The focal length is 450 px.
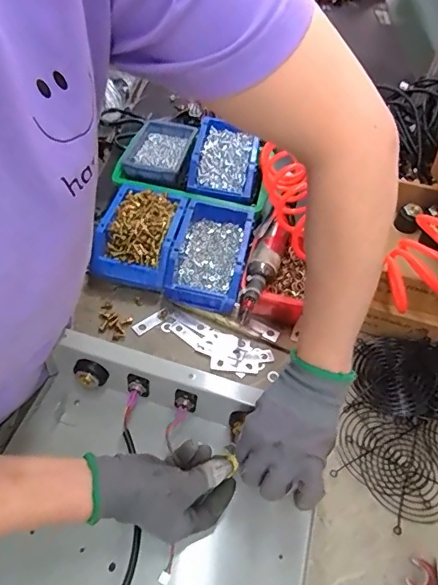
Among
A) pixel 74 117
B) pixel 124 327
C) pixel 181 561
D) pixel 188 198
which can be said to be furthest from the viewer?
pixel 188 198

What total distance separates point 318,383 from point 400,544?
0.22 metres

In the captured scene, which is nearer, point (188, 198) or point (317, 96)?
point (317, 96)

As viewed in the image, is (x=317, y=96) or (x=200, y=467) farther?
(x=200, y=467)

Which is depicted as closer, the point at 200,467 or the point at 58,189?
the point at 58,189

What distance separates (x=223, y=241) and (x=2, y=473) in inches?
16.96

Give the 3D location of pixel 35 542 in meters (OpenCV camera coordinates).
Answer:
(-0.175, 0.238, 0.428)

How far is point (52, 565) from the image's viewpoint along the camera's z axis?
41.9 centimetres

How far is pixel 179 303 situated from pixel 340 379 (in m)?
0.30

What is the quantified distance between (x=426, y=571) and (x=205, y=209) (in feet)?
1.72

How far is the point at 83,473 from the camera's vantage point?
14.91 inches

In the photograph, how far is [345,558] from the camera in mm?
462

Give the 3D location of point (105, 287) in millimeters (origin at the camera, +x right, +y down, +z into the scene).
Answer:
(-167, -7, 661)

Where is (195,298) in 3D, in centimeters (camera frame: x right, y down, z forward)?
(-3.3, 0.8, 63.1)

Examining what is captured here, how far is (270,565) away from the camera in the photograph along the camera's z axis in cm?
43.7

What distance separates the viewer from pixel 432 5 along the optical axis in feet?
5.85

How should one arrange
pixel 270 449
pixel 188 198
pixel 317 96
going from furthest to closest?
1. pixel 188 198
2. pixel 270 449
3. pixel 317 96

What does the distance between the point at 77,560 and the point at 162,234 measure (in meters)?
0.39

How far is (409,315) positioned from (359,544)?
290 millimetres

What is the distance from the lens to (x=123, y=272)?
24.67 inches

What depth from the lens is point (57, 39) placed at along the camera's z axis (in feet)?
0.73

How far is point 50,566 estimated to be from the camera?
41.8 cm

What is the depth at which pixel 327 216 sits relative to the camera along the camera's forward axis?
0.32 meters
